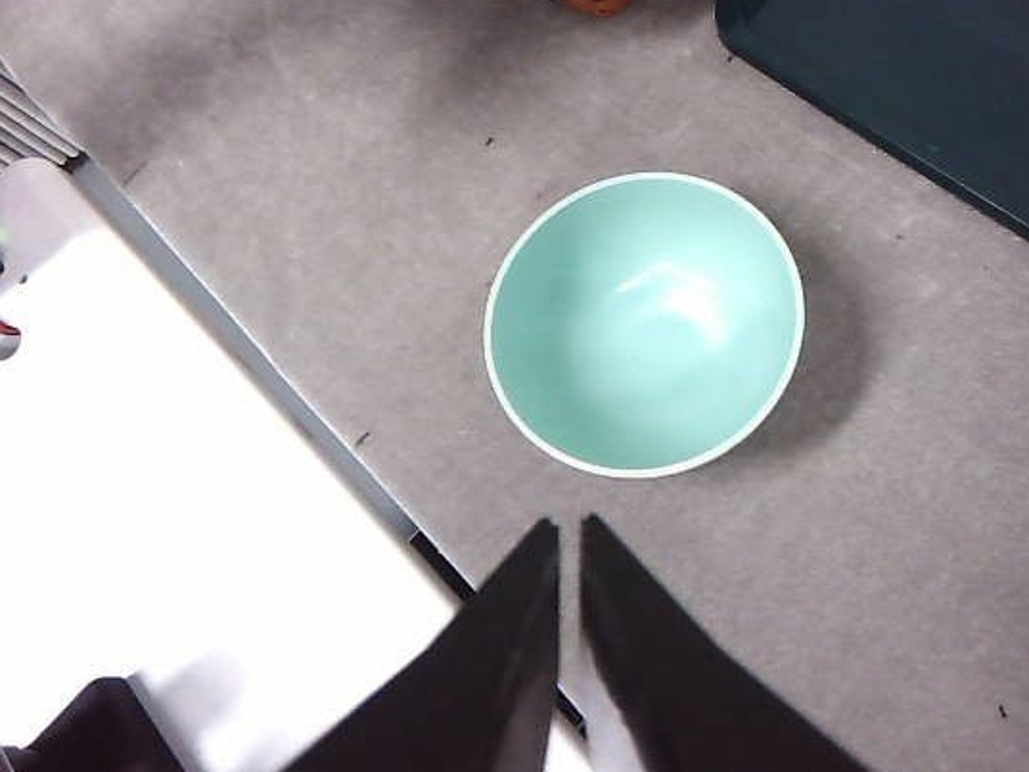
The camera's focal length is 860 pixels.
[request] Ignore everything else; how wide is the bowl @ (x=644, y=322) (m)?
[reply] Somewhere near 0.127 metres.
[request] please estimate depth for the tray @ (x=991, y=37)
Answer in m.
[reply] Its depth is about 0.371 metres.
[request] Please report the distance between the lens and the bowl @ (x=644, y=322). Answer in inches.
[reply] Maybe 14.8 inches.
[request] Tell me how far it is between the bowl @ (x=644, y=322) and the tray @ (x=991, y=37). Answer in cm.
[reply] ~19.2 centimetres
